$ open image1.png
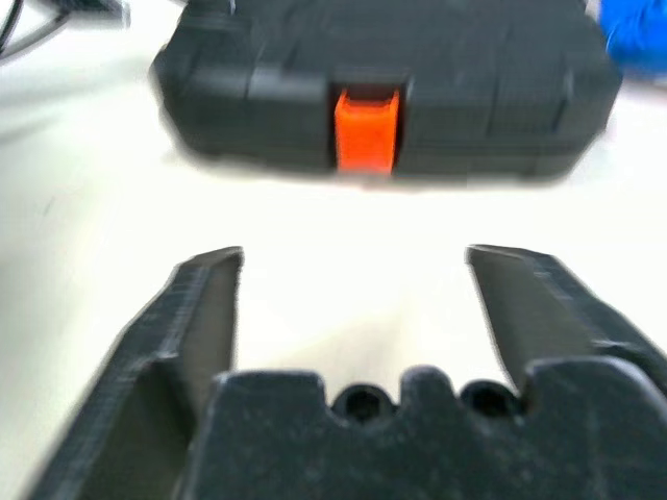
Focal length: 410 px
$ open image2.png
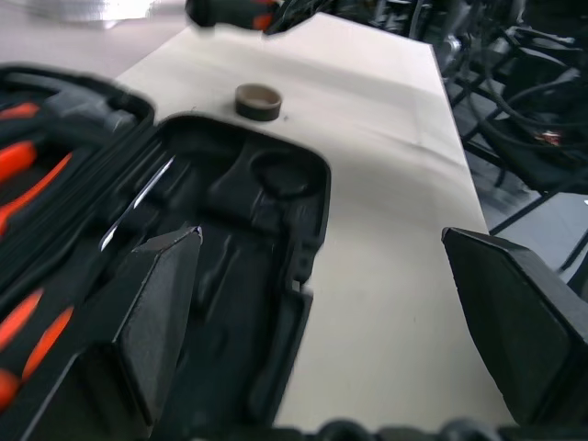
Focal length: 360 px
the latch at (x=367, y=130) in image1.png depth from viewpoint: 7 in
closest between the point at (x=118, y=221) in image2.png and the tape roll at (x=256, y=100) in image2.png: the point at (x=118, y=221) in image2.png
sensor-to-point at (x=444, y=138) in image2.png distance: 16 in
